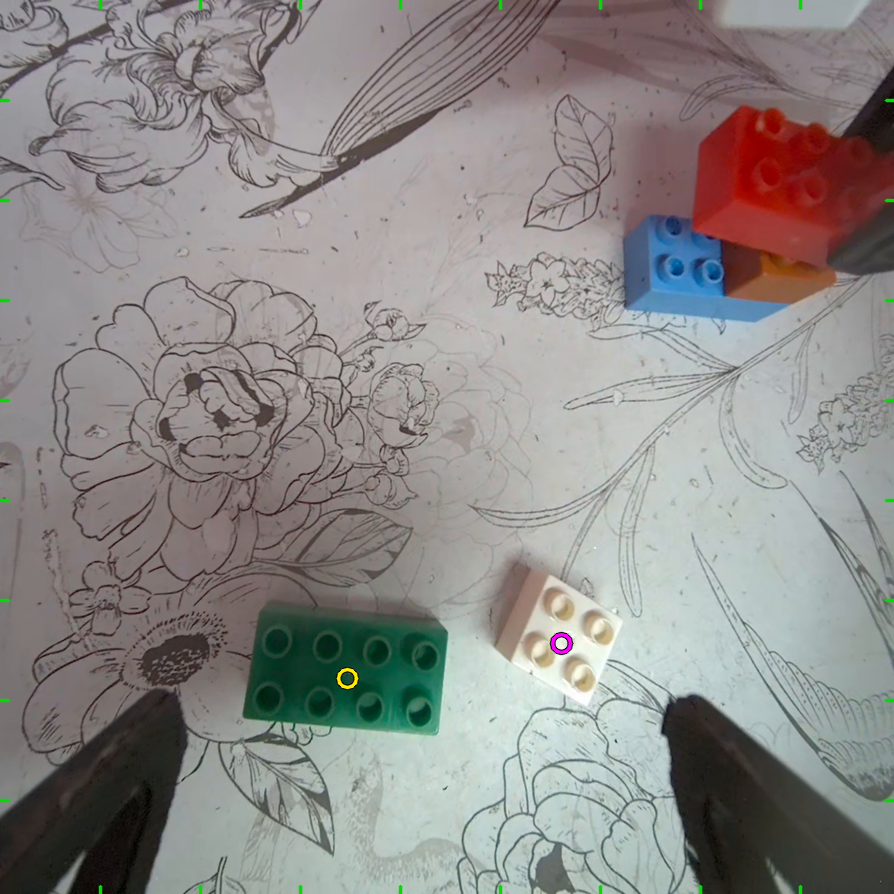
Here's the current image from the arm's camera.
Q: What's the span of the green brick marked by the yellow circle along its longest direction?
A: 63 millimeters
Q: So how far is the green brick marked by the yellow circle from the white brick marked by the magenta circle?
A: 75 millimeters
